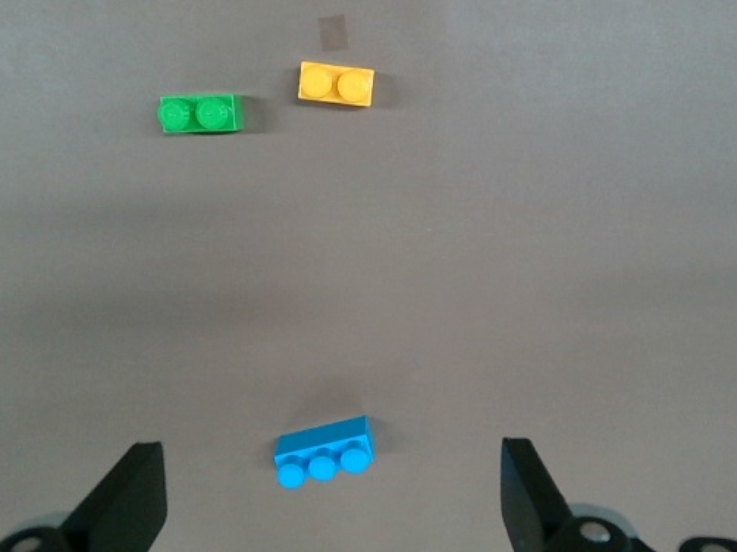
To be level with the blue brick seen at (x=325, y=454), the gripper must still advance 0.375 m.
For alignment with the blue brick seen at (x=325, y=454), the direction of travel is left.
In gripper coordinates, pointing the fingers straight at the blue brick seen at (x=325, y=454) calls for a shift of 0.036 m to the left and 0.185 m down.
